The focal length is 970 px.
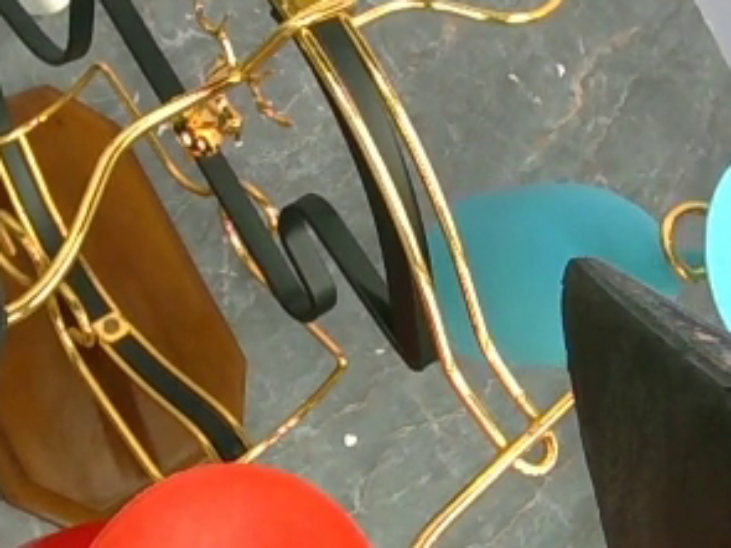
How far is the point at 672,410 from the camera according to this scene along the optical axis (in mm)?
111

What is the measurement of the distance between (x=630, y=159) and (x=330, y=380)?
31.6cm

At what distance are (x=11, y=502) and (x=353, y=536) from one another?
0.920 ft

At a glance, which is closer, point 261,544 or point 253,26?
point 261,544

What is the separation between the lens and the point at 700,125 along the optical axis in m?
0.768

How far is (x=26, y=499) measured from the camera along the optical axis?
1.483ft

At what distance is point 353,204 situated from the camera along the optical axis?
58.6cm

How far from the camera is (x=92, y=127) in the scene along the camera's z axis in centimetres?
50.2

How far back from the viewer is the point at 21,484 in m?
0.452

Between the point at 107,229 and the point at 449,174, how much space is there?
23.6 cm

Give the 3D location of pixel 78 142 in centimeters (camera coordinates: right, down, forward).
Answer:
(-15.1, -6.9, 49.5)

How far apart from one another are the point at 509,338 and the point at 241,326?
17.8 cm

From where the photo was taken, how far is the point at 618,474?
13.0 cm

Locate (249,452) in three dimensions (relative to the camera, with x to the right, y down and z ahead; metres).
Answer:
(-0.058, 0.086, 0.487)

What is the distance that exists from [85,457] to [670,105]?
51.7 centimetres

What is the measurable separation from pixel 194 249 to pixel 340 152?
11.8cm

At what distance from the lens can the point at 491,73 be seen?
2.201 feet

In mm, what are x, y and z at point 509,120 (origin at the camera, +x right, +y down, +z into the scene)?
(98, -107, 668)

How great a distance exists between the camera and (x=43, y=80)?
504 millimetres
